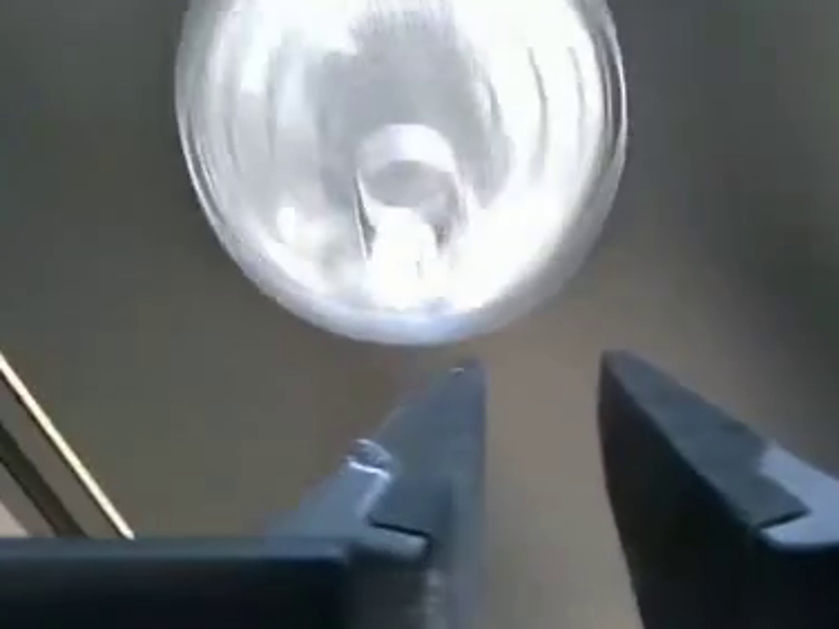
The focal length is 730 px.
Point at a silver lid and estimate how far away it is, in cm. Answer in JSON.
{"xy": [402, 103], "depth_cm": 17.8}
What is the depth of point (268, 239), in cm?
18.4
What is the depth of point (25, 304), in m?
0.18
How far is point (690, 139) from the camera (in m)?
0.20
